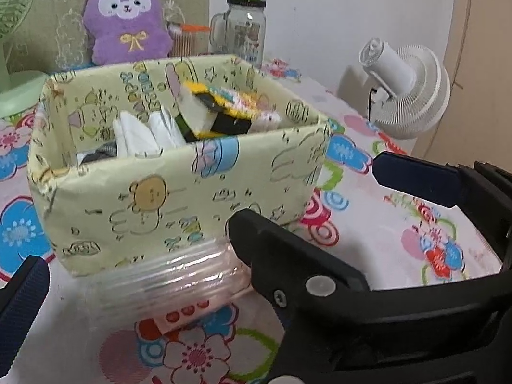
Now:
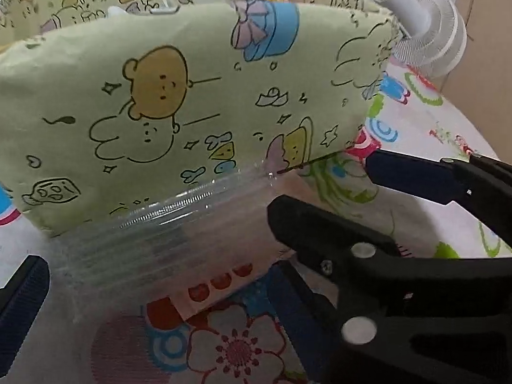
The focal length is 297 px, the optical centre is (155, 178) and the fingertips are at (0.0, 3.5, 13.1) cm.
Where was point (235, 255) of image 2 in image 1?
[198, 295]
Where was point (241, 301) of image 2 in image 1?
[202, 325]
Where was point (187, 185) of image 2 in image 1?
[168, 248]
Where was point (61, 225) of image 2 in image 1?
[85, 269]
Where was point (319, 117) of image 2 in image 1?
[264, 202]
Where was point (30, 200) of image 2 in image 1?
[67, 252]
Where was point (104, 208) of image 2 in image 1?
[113, 260]
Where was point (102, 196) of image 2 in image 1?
[113, 253]
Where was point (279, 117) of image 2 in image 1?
[231, 205]
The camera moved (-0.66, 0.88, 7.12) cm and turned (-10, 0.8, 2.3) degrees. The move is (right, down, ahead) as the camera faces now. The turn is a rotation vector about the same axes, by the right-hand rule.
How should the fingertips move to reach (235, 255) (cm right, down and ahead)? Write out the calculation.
Same point in image 1: (198, 295)
Lens distortion: small
With the camera's turn undone = (198, 295) rotated by (10, -0.8, -2.3) degrees = (195, 237)
Shift in x = 195 - 235 = -40 px
Pixels from centre = 195 - 155 = 40 px
Depth = (focal length * move right - pixels from centre * move ahead) / shift = (297 * (-0.66) - 40 * 7.12) / (-40) = (-196.02 - 284.8) / (-40) = -480.82 / (-40) = 12.0 cm
Right of the camera: about 3.4 cm
Down from the camera: about 3.3 cm
Offset = (right, down, depth) - fingertips = (3.4, 3.3, 12.0) - (0.0, 3.5, 13.1) = (3.4, -0.2, -1.1) cm
Between the fingers? maybe
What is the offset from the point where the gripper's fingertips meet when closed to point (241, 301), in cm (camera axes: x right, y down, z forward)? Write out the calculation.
Same point in image 1: (202, 325)
Lens distortion: large, but it has little effect on this depth
With the camera's turn undone = (202, 325) rotated by (10, -0.8, -2.3) degrees = (199, 263)
Shift in x = 199 - 241 = -42 px
Pixels from centre = 199 - 155 = 44 px
Depth = (focal length * move right - pixels from centre * move ahead) / shift = (297 * (-0.66) - 44 * 7.12) / (-42) = (-196.02 - 313.28) / (-42) = -509.3 / (-42) = 12.1 cm
Right of the camera: about 3.9 cm
Down from the camera: about 5.5 cm
Offset = (right, down, depth) - fingertips = (3.9, 5.5, 12.1) - (0.0, 3.5, 13.1) = (3.9, 2.0, -1.0) cm
Between the fingers? maybe
